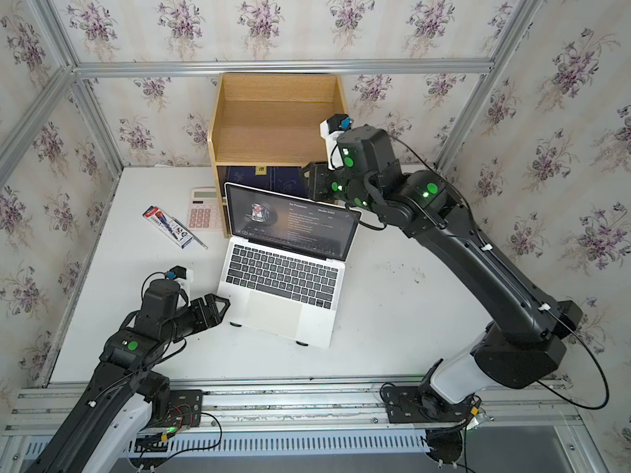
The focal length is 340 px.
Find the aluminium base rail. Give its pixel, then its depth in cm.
(328, 418), 73.9 cm
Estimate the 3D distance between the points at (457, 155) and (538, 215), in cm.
38.1
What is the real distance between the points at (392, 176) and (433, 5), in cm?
66.4
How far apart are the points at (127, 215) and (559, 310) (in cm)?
106.6
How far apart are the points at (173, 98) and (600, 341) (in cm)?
122.2
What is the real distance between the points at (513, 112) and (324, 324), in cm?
77.6
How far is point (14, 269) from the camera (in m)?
0.776
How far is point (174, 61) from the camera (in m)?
0.977
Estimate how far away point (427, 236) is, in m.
0.442
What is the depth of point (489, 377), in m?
0.479
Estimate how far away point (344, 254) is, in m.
0.817
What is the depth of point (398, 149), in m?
1.232
